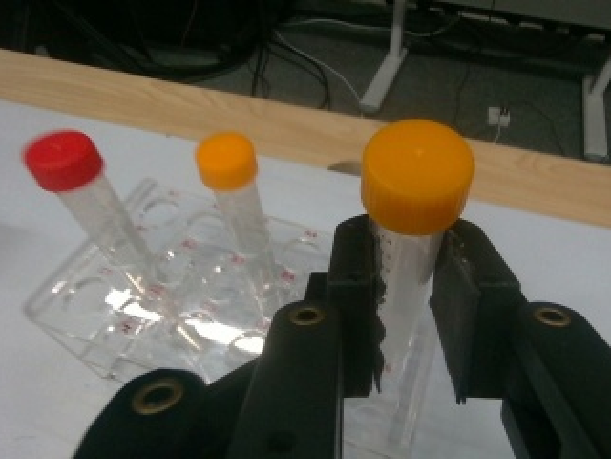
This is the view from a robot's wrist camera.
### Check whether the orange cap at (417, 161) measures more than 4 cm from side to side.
no

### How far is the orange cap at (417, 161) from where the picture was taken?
Looks like 62 mm.

